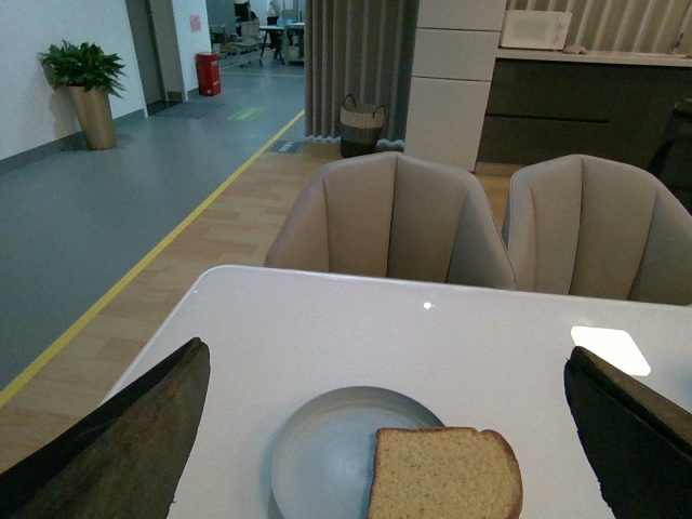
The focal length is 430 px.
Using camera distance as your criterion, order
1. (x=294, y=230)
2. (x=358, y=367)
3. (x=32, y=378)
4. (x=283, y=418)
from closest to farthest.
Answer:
(x=283, y=418), (x=358, y=367), (x=294, y=230), (x=32, y=378)

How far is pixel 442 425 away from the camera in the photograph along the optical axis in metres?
0.48

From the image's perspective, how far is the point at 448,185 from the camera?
33.27 inches

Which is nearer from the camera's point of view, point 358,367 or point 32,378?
point 358,367

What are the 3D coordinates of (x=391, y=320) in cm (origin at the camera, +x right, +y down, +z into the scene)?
(7.7, 9.1, 71.4)

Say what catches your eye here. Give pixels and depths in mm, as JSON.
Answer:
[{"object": "plate", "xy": [325, 448], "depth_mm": 474}]

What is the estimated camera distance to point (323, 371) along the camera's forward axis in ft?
1.96

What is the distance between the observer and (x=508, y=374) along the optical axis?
0.60m

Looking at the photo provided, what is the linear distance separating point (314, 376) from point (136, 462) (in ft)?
1.72

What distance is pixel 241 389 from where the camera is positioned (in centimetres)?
56.1

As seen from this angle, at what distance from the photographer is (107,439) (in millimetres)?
67

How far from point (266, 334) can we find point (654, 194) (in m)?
0.84

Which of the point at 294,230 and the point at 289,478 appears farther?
the point at 294,230

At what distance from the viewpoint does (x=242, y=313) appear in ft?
2.36

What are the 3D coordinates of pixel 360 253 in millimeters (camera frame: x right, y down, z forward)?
(32, -25, 898)

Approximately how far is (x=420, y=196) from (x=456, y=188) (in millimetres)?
72

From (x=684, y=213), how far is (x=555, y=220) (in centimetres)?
26.5

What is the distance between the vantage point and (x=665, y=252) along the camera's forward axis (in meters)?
0.88
